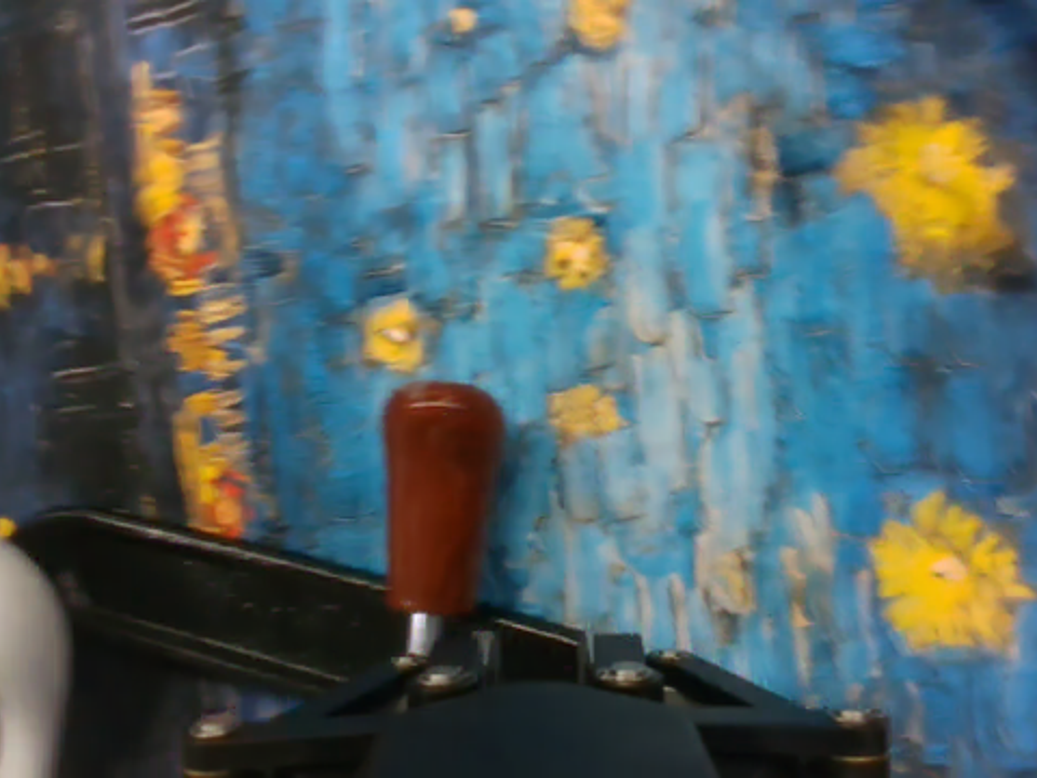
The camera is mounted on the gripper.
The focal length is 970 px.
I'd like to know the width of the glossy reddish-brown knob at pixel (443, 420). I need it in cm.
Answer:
3.3 cm
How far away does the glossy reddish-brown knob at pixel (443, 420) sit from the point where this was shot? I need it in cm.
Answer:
30.0 cm
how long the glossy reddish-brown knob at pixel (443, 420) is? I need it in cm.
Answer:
7.2 cm
